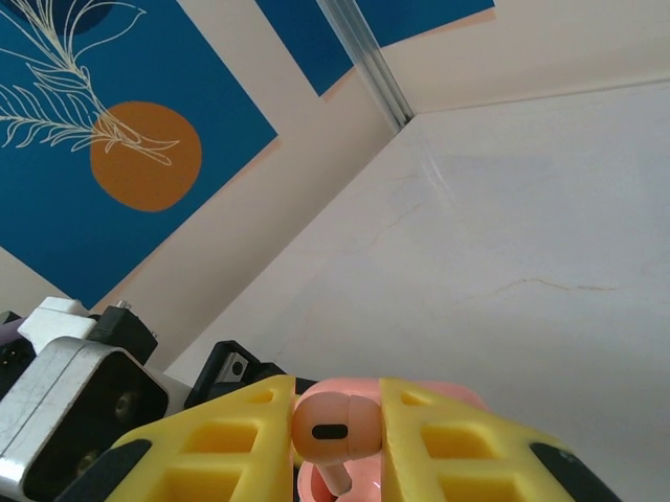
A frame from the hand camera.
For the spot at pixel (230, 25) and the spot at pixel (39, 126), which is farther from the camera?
the spot at pixel (230, 25)
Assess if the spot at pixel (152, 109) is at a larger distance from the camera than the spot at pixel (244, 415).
yes
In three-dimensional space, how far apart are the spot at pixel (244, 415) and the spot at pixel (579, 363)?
28.8 cm
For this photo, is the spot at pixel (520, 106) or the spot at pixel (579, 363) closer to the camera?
the spot at pixel (579, 363)
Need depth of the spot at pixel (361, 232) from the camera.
57.7 cm
